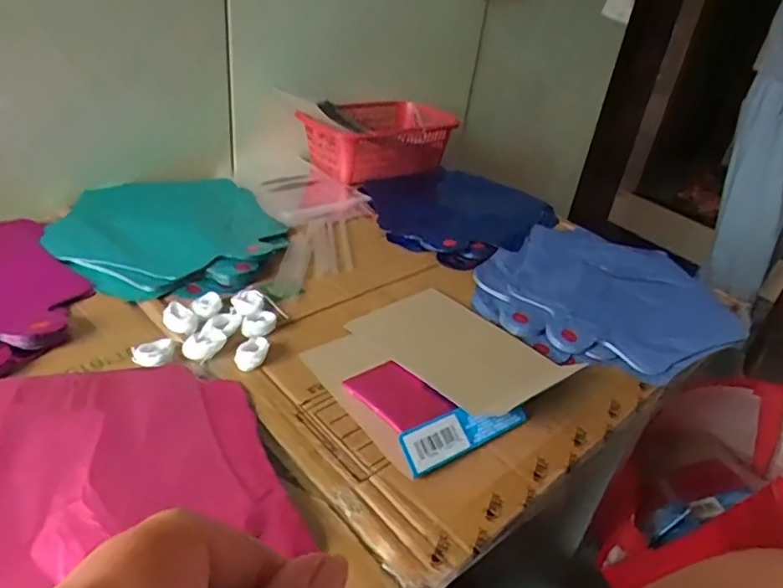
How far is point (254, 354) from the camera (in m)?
0.453
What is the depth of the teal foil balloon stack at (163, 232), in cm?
60.9
